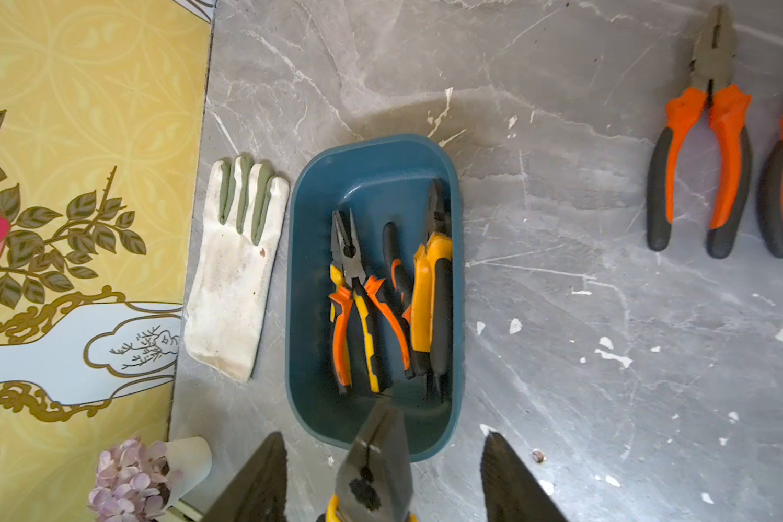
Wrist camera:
Is the pliers at (709,91) sitting left or right of the fingertips? Right, judging by the image.
Lateral offset, tool tip to the white glove at (228,296)? Probably 19.2 centimeters left.
